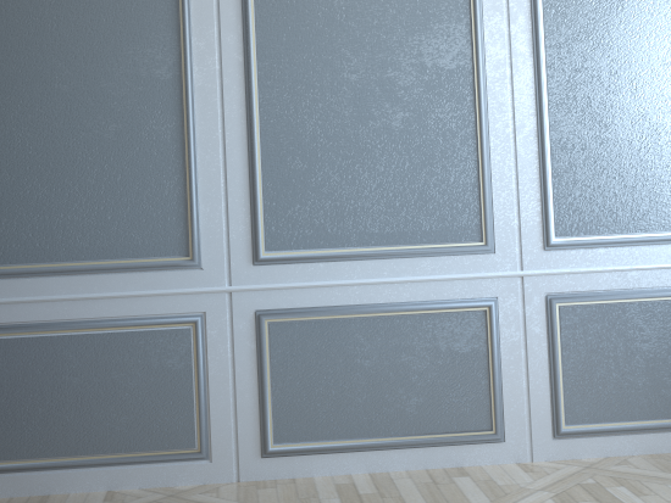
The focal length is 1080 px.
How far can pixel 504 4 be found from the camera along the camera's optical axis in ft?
12.5

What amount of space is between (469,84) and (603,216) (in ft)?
2.20

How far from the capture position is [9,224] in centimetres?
367

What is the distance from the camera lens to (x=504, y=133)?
3824mm

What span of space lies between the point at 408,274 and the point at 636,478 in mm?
997

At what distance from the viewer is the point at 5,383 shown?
3.70m

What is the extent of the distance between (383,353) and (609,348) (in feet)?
2.64

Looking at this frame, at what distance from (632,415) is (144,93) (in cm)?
206

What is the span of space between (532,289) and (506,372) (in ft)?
1.00

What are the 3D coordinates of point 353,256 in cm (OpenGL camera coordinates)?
(6, -2, -378)

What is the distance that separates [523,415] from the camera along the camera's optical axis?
3.88 meters

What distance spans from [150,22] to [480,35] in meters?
1.16

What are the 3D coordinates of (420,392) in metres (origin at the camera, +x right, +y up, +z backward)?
(0.29, -0.49, -3.84)

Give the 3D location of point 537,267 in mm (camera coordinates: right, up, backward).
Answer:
(713, -54, -3858)

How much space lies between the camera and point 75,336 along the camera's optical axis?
3.72 meters

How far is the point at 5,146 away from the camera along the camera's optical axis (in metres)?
3.66

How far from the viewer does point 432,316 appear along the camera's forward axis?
151 inches

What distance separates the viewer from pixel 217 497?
3.62 metres
